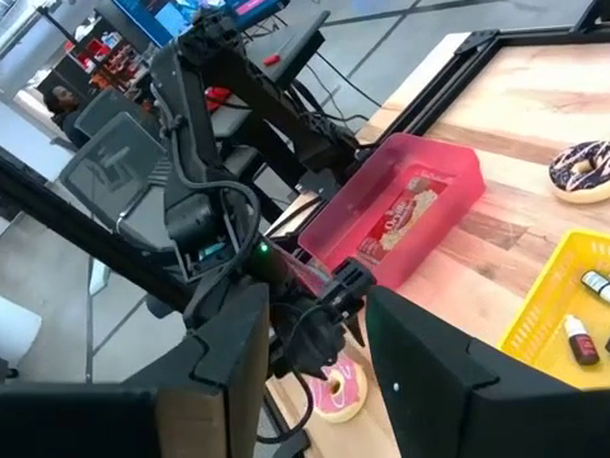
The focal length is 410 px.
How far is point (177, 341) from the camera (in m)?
2.589
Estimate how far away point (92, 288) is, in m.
4.141
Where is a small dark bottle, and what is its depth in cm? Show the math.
Location: (582, 347)
Edge pixels: (569, 314), (590, 364)
Size in the image = √((590 − 569)² + (364 − 314)²) = 54 px
Real size ≈ 5.0 cm
Distance = focal length × real size ÷ size in the image = 410 × 5.0 ÷ 54 = 38.0 cm
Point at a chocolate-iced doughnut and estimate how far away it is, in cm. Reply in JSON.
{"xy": [591, 171], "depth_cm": 47.4}
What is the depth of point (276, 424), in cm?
58.7
